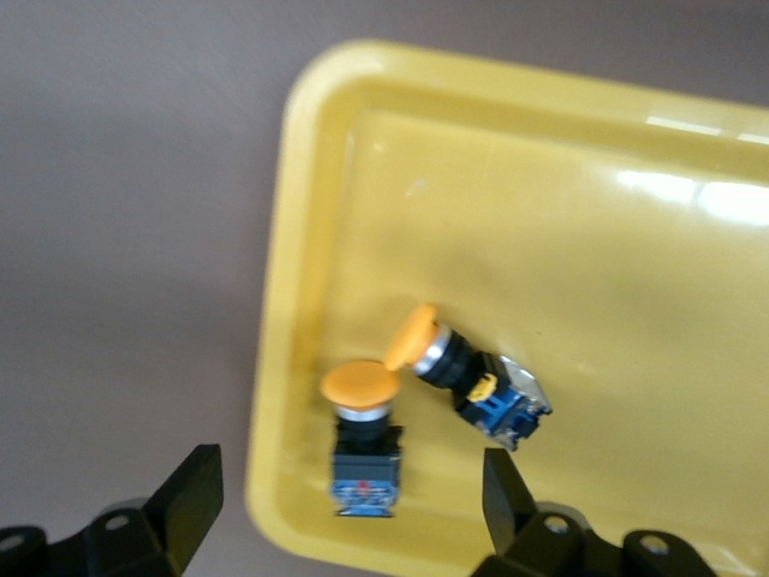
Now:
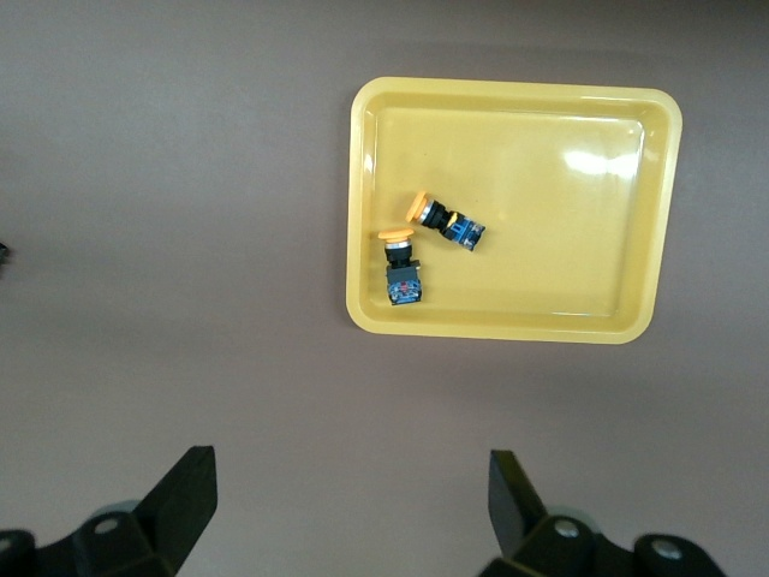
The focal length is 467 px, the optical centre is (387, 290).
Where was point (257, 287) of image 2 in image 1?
[96, 420]
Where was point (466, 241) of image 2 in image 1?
[507, 431]
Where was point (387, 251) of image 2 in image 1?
[339, 420]
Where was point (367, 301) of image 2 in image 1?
[293, 483]
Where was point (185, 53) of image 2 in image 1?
out of view
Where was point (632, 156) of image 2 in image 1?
out of view
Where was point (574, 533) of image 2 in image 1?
on the gripper
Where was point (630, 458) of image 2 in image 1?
out of view
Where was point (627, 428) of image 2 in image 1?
out of view
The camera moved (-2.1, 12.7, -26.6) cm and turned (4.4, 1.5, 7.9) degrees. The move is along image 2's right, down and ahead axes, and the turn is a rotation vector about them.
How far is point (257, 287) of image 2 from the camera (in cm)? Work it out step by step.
In image 1: (96, 420)
Lens distortion: small
Corrected for the turn = (96, 420) rotated by (-4.4, -1.5, -7.9) degrees = (94, 504)
Parallax in y = 504 - 287 = 217 px
Pixels from centre = 504 - 290 = 214 px
Depth = (focal length × move down - pixels from centre × move ahead) / parallax = (467 × 12.7 - 214 × (-26.6)) / 217 = (5930.9 - (-5692.4)) / 217 = 11623.3 / 217 = 53.6 cm
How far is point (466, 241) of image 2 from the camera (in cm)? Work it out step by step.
In image 1: (507, 431)
Lens distortion: small
Corrected for the turn = (507, 431) rotated by (-4.4, -1.5, -7.9) degrees = (518, 452)
Parallax in y = 452 - 241 = 211 px
Pixels from centre = 452 - 290 = 162 px
Depth = (focal length × move down - pixels from centre × move ahead) / parallax = (467 × 12.7 - 162 × (-26.6)) / 211 = (5930.9 - (-4309.2)) / 211 = 10240.1 / 211 = 48.5 cm
